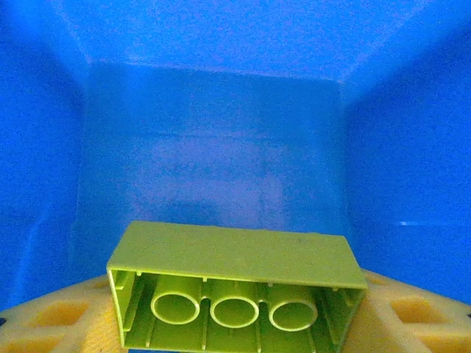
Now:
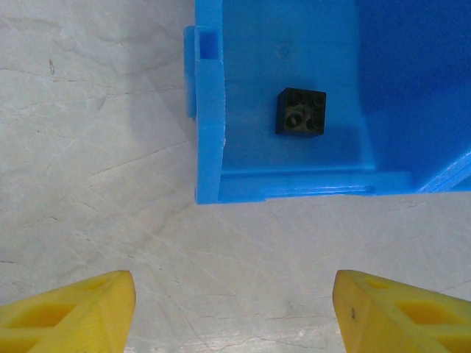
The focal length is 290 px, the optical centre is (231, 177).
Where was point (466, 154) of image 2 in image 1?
out of view
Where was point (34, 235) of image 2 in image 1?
out of view
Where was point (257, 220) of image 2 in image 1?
out of view
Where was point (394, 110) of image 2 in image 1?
out of view
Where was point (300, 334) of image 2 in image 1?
out of view
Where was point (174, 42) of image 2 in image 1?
out of view
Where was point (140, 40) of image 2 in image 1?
out of view
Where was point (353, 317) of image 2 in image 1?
on the gripper
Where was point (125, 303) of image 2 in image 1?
on the gripper
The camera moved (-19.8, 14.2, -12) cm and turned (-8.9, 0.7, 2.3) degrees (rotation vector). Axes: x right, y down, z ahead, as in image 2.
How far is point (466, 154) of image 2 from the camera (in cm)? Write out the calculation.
Match in image 1: out of view, so can't triangulate
Depth by eye ≈ 15.1 cm
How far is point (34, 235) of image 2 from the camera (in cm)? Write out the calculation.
Match in image 1: out of view, so can't triangulate
Depth by eye ≈ 20.2 cm
